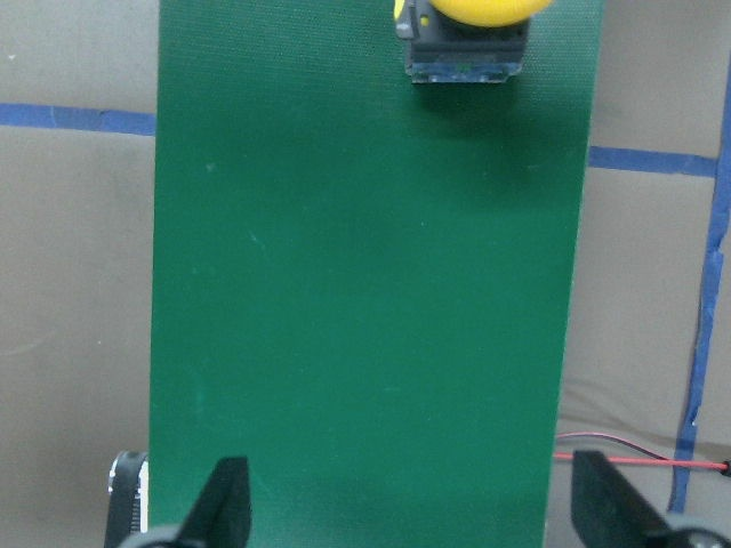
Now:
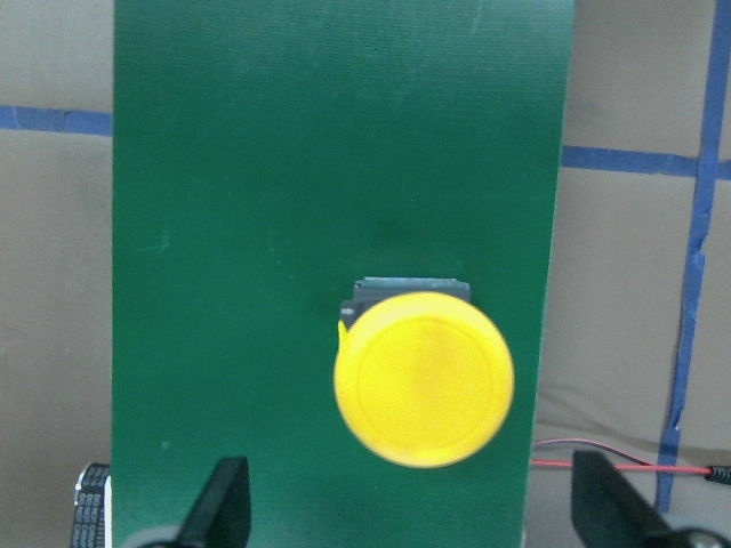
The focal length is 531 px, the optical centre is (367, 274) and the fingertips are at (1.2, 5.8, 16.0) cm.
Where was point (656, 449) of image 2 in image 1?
[673, 444]
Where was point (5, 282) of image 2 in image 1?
[40, 276]
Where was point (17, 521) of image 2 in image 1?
[51, 507]
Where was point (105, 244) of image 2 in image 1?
[138, 239]
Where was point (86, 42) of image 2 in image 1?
[122, 45]
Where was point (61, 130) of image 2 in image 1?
[96, 129]
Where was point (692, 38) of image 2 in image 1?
[712, 39]
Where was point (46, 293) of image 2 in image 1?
[79, 287]
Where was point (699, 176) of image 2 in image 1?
[718, 176]
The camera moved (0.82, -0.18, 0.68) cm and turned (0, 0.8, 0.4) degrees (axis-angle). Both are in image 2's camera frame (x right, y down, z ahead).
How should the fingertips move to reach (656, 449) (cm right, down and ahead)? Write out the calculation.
Match in image 1: (673, 444)
Lens distortion: small
Without the rotation = (673, 444) rotated by (0, -0.8, -0.4) degrees = (664, 441)
Shift in x = 664 − 656 = 8 px, too small to triangulate
Estimated depth ≈ 27.1 cm
Right of the camera = (x − centre x) × depth / focal length = (656 − 367) × 27.1 / 531 = 14.7 cm
Down from the camera = (y − centre y) × depth / focal length = (449 − 274) × 27.1 / 531 = 8.9 cm
Offset = (right, down, depth) − fingertips = (14.7, 8.9, 27.1) − (1.2, 5.8, 16.0) = (13.5, 3.1, 11.1) cm
Is that point where the fingertips would close? no
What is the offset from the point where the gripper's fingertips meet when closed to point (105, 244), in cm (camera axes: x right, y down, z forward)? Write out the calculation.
Match in image 1: (138, 239)
Lens distortion: small
Without the rotation = (138, 239) rotated by (0, -0.8, -0.4) degrees = (129, 240)
Shift in x = 129 − 105 = 24 px
Pixels from centre = 129 − 367 = -238 px
Depth = (focal length × move right − pixels from centre × move ahead) / shift = (531 × 0.82 − (-238) × 0.68) / 24 = (435.42 − (-161.84)) / 24 = 597.26 / 24 = 24.9 cm
Right of the camera = (x − centre x) × depth / focal length = (105 − 367) × 24.9 / 531 = -12.3 cm
Down from the camera = (y − centre y) × depth / focal length = (244 − 274) × 24.9 / 531 = -1.4 cm
Offset = (right, down, depth) − fingertips = (-12.3, -1.4, 24.9) − (1.2, 5.8, 16.0) = (-13.5, -7.2, 8.9) cm
Is that point where the fingertips would close? no
